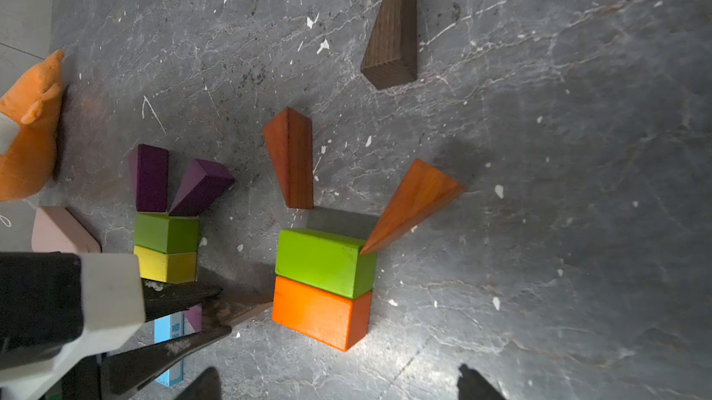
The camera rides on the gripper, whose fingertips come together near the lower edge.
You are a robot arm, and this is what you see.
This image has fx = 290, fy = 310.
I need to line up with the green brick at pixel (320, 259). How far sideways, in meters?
left 0.016 meters
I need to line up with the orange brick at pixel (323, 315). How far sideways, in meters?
left 0.014 meters
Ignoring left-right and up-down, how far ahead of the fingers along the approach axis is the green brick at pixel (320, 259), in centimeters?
8.8 centimeters
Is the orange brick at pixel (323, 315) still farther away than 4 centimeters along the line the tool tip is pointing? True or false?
true
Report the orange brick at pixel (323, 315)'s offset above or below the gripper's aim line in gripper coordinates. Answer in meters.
down 0.043 meters
